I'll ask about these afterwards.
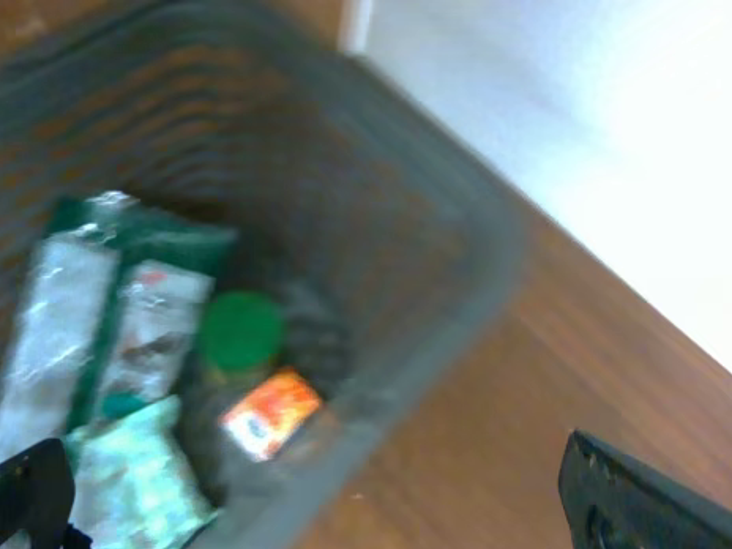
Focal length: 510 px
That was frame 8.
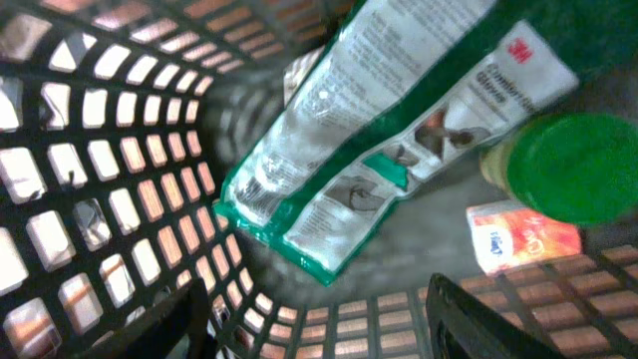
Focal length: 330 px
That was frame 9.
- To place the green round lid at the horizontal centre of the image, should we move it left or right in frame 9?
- Left
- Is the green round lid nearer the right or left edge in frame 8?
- Left
